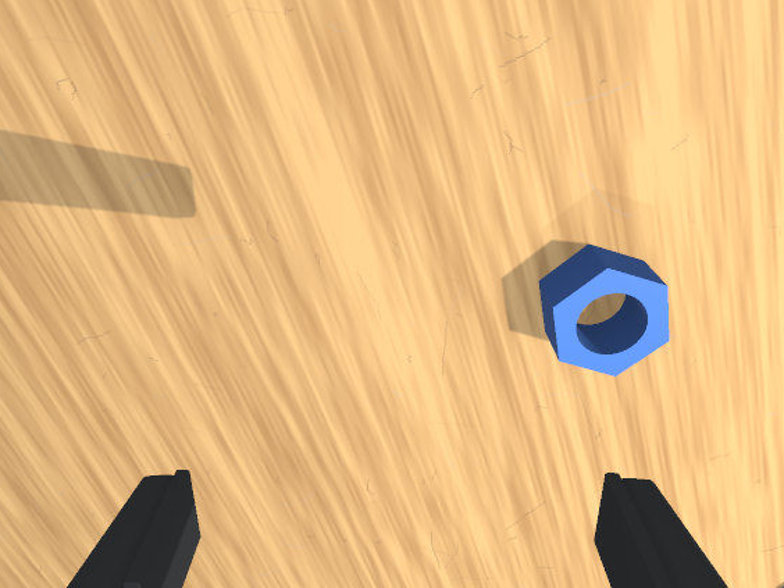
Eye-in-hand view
Tool tip moves 20 cm along its heading. Still short of the nut afterwards? Write 1 for yes and 0 for no.
0
Tell me the sideways distance I'd have to cover to line up with the nut. In cm, please. Use signs: + is right.
8
Report pixel (744, 18)'s offset above or below the gripper's aim line in the tool frame. In cm, please. Count up as positive.
7
how far left-right is pixel (612, 380) relative to the hand
In cm, please. Positive means right.
9
Align with pixel (631, 399): left or right?
right
